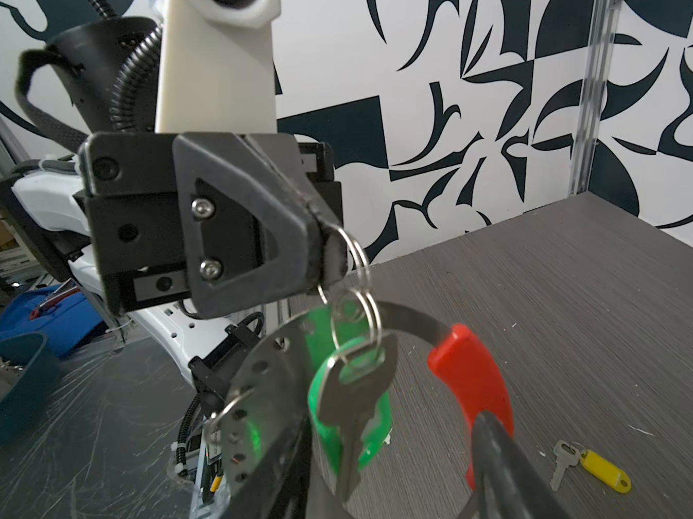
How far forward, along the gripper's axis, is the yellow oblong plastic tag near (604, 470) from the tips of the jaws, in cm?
15.4 centimetres
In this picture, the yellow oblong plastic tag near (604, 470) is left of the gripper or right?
right
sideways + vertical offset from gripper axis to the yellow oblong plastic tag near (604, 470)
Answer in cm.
right: 22.7 centimetres, down: 29.0 centimetres
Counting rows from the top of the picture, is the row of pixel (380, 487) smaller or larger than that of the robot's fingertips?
larger
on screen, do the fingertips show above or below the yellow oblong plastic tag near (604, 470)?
above
